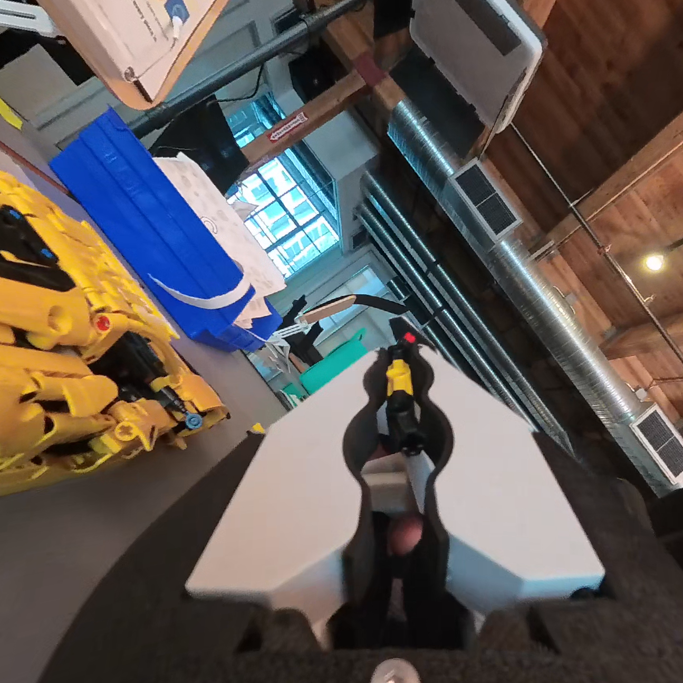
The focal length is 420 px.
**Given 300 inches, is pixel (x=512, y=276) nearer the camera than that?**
yes

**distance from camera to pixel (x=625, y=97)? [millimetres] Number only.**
2780

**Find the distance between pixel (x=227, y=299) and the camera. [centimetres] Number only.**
53.4

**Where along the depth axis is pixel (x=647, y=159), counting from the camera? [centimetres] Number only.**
246.9

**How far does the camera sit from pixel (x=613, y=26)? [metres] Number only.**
2.632

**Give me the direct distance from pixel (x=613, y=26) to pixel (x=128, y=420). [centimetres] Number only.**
360.8

